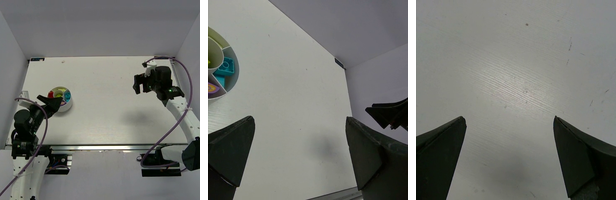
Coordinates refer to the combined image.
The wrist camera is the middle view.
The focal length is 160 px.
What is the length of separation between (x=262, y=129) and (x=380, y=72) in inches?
31.26

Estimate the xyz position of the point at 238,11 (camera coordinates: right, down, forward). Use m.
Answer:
(-0.213, -0.275, 0.499)

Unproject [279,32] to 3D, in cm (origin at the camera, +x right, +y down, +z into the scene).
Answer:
(-11.0, -26.3, 62.9)

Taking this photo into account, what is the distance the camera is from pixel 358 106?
991 millimetres

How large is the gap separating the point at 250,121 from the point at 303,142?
1.422 ft

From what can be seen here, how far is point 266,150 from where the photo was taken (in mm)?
432

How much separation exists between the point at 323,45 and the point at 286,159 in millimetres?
647

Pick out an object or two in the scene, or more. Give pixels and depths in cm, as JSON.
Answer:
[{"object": "white dish", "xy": [216, 97], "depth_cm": 27.5}]

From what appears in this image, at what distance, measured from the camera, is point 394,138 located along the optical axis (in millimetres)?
824

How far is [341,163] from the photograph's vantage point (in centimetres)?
69.8

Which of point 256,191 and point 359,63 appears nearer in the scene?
point 256,191

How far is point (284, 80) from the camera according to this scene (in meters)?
0.57

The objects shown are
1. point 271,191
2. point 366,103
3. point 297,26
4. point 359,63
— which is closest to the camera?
point 271,191

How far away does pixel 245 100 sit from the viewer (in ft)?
1.40

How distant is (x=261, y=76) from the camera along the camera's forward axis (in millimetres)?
495

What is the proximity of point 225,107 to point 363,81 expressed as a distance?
0.84 metres

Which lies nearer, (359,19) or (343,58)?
(359,19)

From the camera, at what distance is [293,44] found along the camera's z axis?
68.2 cm
